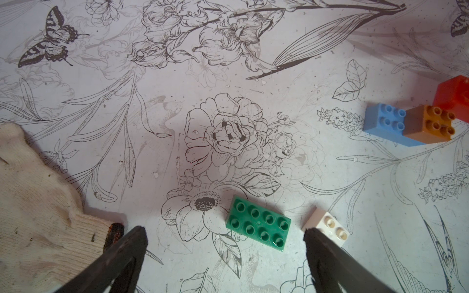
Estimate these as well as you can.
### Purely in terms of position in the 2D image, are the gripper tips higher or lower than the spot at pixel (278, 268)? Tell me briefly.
The gripper tips are higher in the 2D image.

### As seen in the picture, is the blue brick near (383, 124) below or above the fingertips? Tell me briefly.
In the picture, the blue brick near (383, 124) is above the fingertips.

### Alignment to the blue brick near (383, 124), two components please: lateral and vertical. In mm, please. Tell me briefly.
You'd go 185 mm to the right and 20 mm up.

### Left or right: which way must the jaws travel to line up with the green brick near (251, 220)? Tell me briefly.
Right, judging by the image.

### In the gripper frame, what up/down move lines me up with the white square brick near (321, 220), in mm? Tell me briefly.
It's 60 mm down in the gripper's frame.

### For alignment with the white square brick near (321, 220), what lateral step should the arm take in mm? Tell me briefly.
Should be 101 mm to the right.

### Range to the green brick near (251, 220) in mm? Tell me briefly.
It's 173 mm away.

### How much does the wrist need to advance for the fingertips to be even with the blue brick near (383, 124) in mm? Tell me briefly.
About 120 mm along the axis.

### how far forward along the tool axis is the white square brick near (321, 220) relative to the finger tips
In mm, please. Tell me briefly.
60 mm in the pointing direction.

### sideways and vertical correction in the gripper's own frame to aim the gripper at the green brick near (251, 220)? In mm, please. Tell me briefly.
Move 26 mm to the right and 57 mm down.

